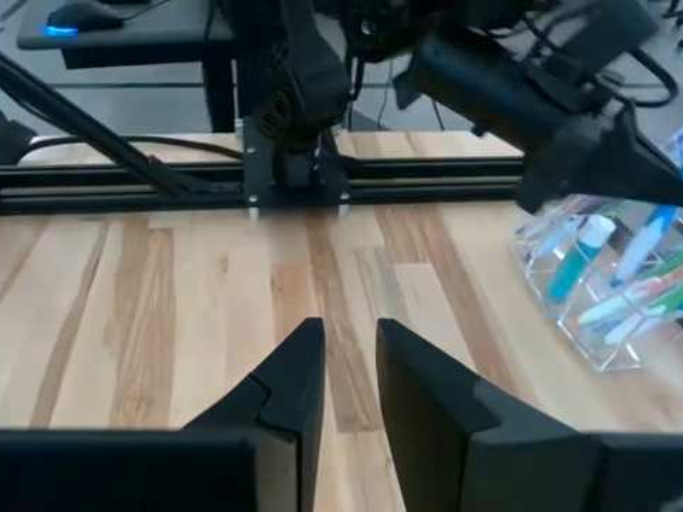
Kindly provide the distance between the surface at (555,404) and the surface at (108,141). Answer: About 49.2 cm.
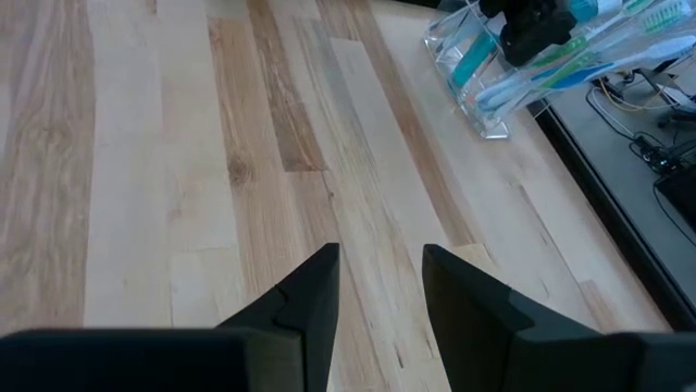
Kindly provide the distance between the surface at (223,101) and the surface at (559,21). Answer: About 28.7 cm.
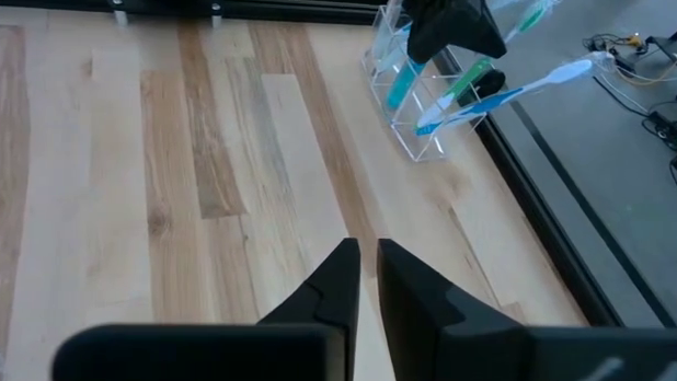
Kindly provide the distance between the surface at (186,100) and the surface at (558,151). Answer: About 219.6 cm.
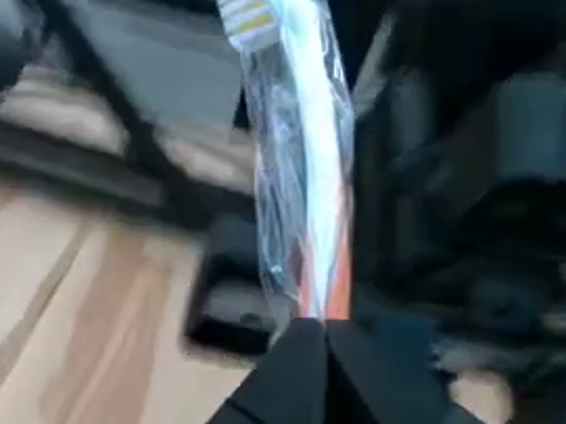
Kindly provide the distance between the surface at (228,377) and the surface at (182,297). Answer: About 7.8 cm.
